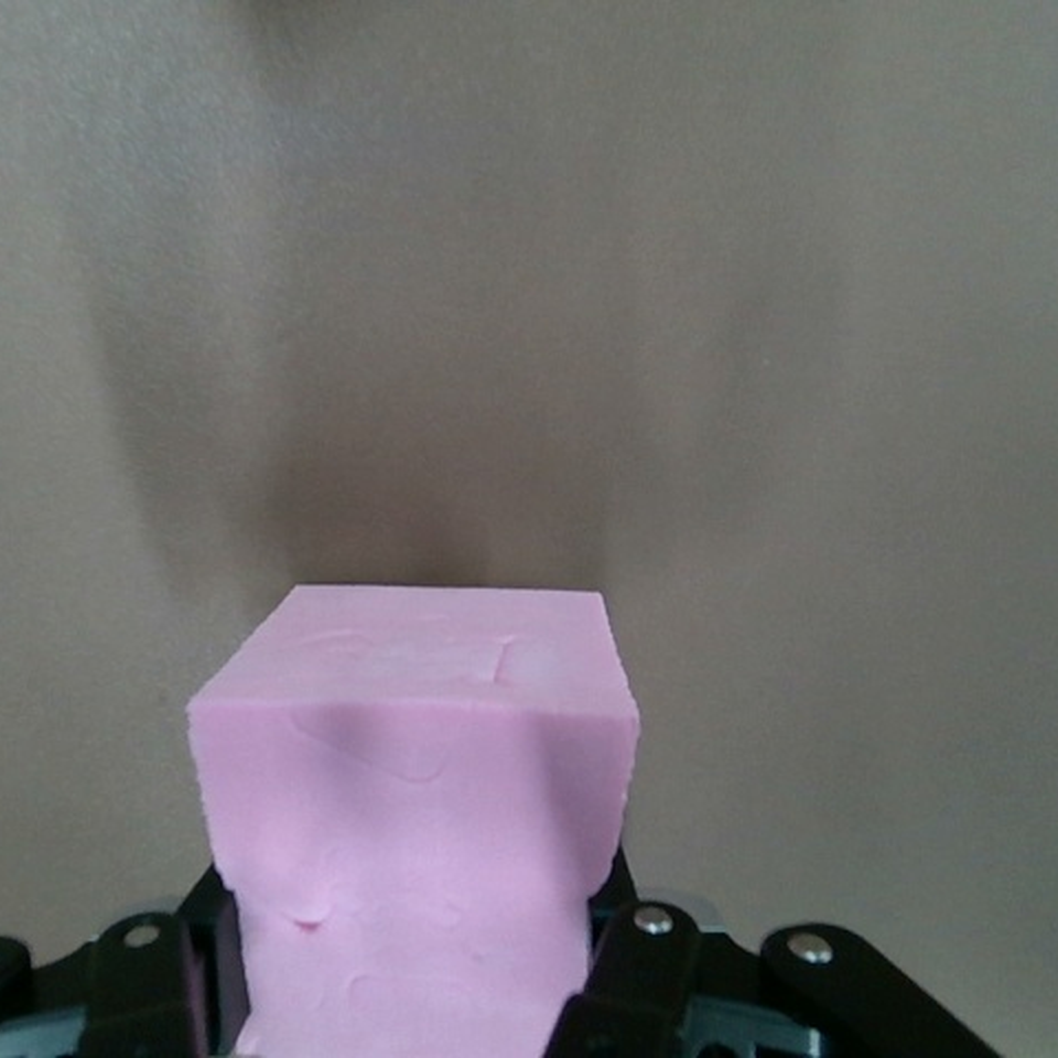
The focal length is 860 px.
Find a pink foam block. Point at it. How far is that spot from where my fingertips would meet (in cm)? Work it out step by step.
Where the fingertips would meet: at (427, 843), depth ≈ 16.4 cm
Pink foam block: at (417, 750), depth ≈ 11.1 cm
Forward = object depth - fingertip depth = 11.1 - 16.4 = -5.3 cm
Right of the fingertips ≈ 0.2 cm
Down from the fingertips ≈ -3.1 cm
Straight-line distance = √(forward² + right² + down²) = √((-5.3)² + 0.2² + (-3.1)²) = 6.1 cm
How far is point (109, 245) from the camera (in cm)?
15.6
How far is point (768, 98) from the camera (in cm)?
16.1
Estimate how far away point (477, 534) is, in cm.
17.9
